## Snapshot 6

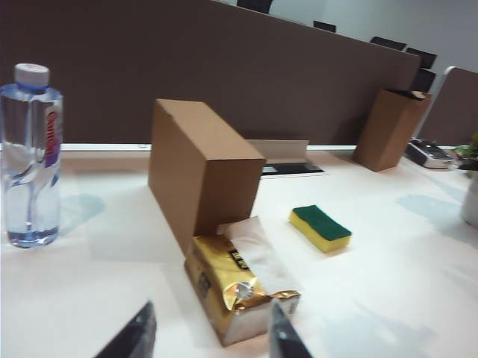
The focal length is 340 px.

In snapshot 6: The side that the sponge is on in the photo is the right.
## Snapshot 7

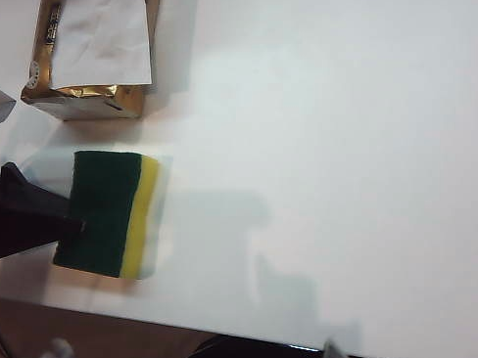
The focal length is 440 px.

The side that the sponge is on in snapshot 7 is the left.
